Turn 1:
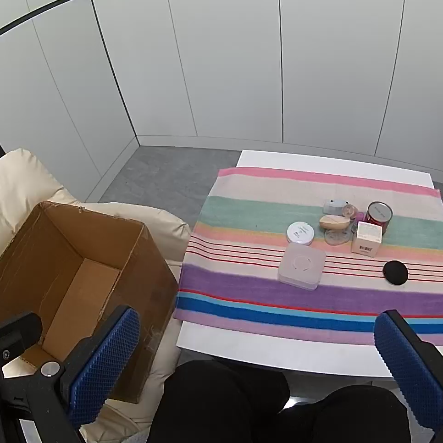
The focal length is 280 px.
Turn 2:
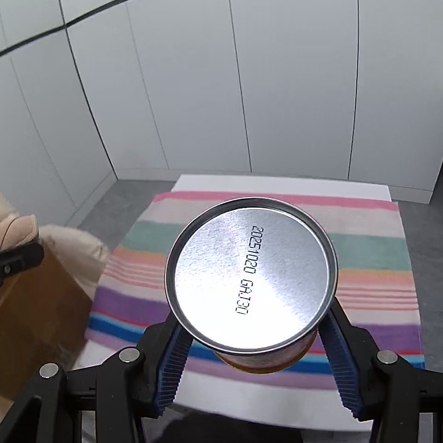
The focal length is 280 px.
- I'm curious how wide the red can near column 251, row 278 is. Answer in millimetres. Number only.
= 52
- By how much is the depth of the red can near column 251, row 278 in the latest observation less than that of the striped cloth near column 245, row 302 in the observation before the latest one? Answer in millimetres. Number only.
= 423
